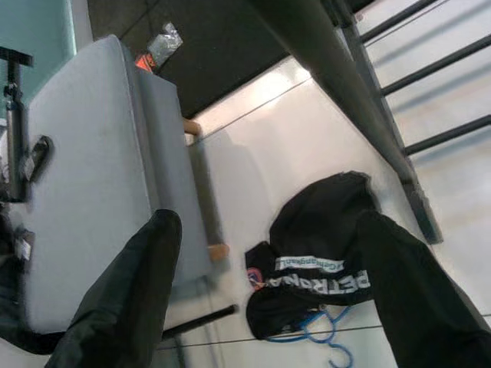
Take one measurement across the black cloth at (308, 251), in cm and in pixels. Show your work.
Real span: about 23.1 cm
Endpoints: (292, 198), (324, 304)
Apparent span = sqrt((324 - 292)^2 + (304 - 198)^2) = 111 px
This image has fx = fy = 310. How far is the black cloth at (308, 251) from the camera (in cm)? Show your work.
Distance = focal length * real span / apparent span = 310 * 23.1 / 111 = 64.5 cm
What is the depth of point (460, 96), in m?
0.543
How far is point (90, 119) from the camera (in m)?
0.583
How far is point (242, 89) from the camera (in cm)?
82.3
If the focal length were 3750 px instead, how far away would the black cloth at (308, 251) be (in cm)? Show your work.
Distance = focal length * real span / apparent span = 3750 * 23.1 / 111 = 780.4 cm
